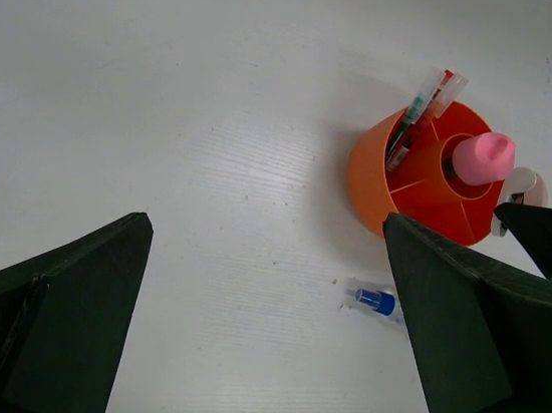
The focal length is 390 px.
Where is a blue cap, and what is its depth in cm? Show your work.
Pixel: (381, 302)
Opposite edges: (355, 292), (394, 307)
Size in pixels = √((394 - 355)² + (307 - 292)²) = 42 px
Real size ≈ 4.5 cm
Distance from the camera = focal length × real size / size in pixels = 390 × 4.5 / 42 = 41.8 cm
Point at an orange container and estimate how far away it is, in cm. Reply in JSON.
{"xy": [457, 210], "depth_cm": 37.9}
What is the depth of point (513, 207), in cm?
34.3
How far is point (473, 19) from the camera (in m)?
0.550
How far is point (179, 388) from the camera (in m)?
0.357
